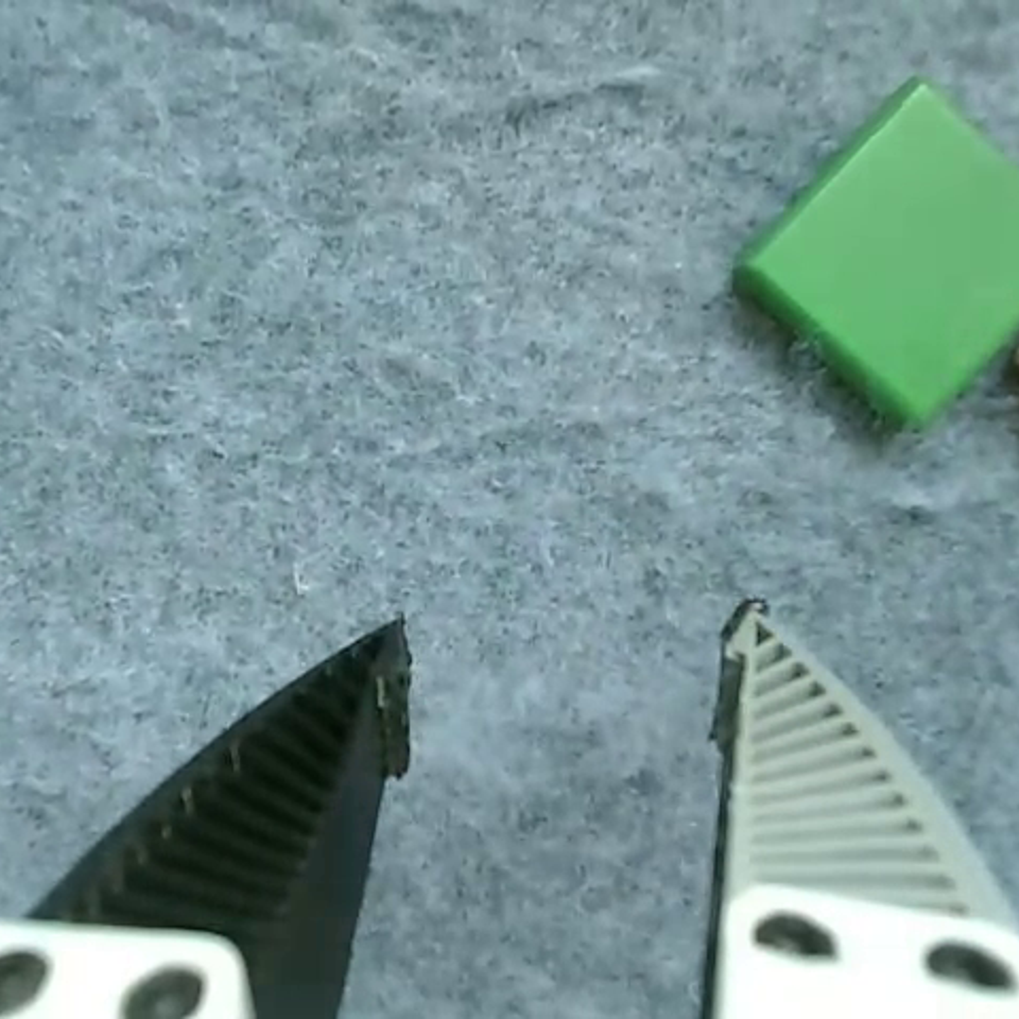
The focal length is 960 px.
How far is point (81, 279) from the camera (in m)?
0.148
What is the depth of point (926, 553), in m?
0.146
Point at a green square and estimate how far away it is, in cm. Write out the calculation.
Pixel: (911, 243)
Opposite edges: (823, 356), (1007, 162)
Apparent size = sqrt((1007 - 823)^2 + (356 - 162)^2) = 267 px
True size ≈ 3.5 cm
Distance from the camera = focal length * true size / apparent size = 960 * 3.5 / 267 = 12.6 cm
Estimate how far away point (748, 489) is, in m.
0.146
